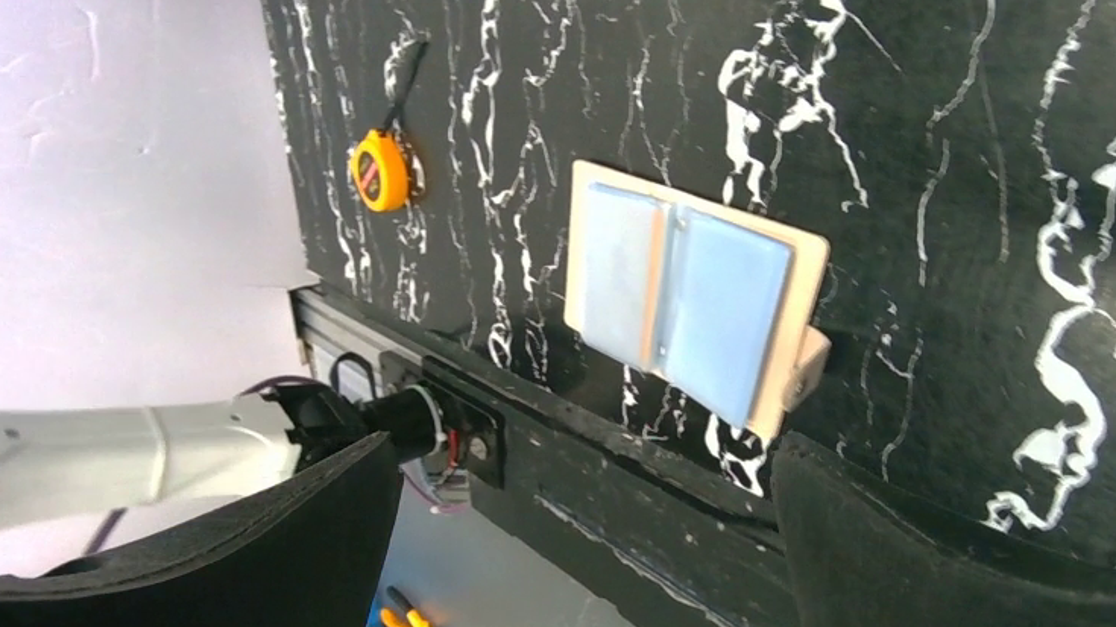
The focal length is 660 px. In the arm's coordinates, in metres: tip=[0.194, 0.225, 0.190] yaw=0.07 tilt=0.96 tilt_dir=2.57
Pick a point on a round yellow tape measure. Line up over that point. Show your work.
Round yellow tape measure: pixel (378, 164)
Where the gripper would land: (923, 304)
Offset right in the image ≈ -0.413 m
Offset up in the image ≈ 0.035 m
Image right, in the arm's axes = (cos(yaw), sin(yaw)) = (cos(0.07), sin(0.07)) = (0.998, 0.070)
Image up, in the arm's axes = (-sin(yaw), cos(yaw)) = (-0.070, 0.998)
Move = offset right × image right + offset up × image up = -0.413 × (0.998, 0.070) + 0.035 × (-0.070, 0.998) = (-0.415, 0.006) m
Target = tip + move = (0.194, 0.225) + (-0.415, 0.006) = (-0.221, 0.231) m
Distance to move = √((-0.415)² + 0.006²) = 0.415 m
Lined up already (within 0.02 m)? 0.415 ≥ 0.02, so no
